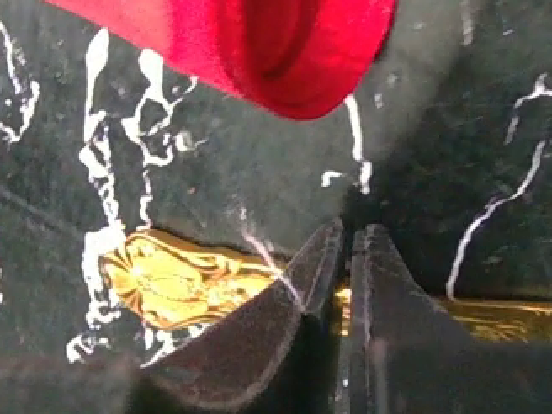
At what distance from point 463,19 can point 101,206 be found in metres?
0.10

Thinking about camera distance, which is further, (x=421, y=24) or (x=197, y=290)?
(x=197, y=290)

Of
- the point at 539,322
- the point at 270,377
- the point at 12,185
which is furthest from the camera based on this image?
the point at 12,185

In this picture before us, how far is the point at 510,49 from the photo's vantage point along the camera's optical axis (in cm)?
12.1

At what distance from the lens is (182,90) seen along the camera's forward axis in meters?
0.16

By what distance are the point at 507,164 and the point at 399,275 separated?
36 mm

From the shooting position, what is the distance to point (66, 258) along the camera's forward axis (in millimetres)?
201

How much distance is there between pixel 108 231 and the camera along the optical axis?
18.9 centimetres

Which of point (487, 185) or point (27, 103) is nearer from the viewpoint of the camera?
point (487, 185)

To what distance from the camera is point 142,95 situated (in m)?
0.17

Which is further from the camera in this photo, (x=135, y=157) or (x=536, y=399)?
(x=135, y=157)

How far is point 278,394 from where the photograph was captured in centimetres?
7.8

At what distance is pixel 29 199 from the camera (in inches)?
7.78

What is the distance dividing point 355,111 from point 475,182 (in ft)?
0.09

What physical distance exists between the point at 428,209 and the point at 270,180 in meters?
0.04

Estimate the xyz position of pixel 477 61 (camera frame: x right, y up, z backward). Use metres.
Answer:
(0.036, 0.026, -0.125)

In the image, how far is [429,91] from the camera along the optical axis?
132mm

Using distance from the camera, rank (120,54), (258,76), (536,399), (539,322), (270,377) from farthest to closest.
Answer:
(120,54), (539,322), (258,76), (270,377), (536,399)

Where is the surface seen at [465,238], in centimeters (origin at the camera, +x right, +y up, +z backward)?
(3.8, -0.6, -14.2)

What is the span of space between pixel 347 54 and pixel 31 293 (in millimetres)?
127

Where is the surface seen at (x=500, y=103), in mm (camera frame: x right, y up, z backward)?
(41, 19, -126)

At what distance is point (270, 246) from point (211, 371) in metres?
0.09

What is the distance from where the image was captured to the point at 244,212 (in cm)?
16.6
